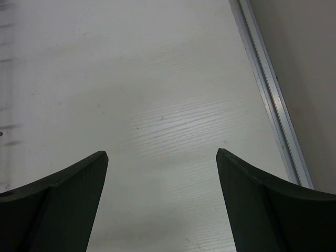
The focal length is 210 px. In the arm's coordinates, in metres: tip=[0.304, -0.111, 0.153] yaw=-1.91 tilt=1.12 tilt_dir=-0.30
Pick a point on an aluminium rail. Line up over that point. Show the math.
Aluminium rail: pixel (273, 94)
Going straight down, the gripper lands at: (173, 165)
Error right in the image ≈ 0.146 m
Error up in the image ≈ 0.100 m
Image right, in the arm's axes = (cos(yaw), sin(yaw)) = (cos(-1.91), sin(-1.91)) = (-0.333, -0.943)
Image up, in the arm's axes = (-sin(yaw), cos(yaw)) = (0.943, -0.333)
Move = error right × image right + error up × image up = 0.146 × (-0.333, -0.943) + 0.100 × (0.943, -0.333) = (0.046, -0.171) m
Goal = tip + move = (0.304, -0.111) + (0.046, -0.171) = (0.350, -0.282) m
Length of the move = √(0.046² + (-0.171)²) = 0.177 m
Lined up before moving (within 0.02 m)? 0.177 ≥ 0.02, so no
